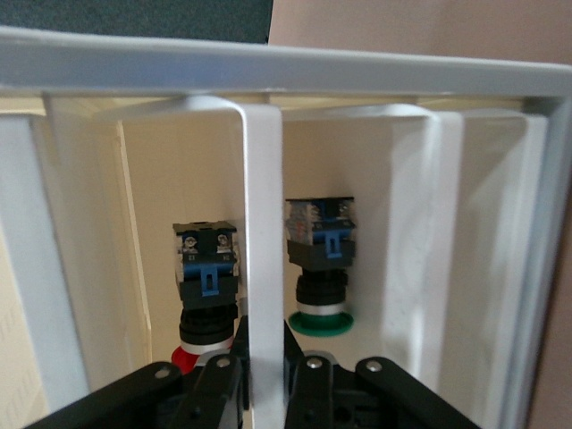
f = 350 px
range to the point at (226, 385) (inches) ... 4
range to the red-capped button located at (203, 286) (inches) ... 6
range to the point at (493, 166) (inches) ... 7
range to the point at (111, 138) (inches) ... 10
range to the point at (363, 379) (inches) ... 4
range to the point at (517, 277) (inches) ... 7
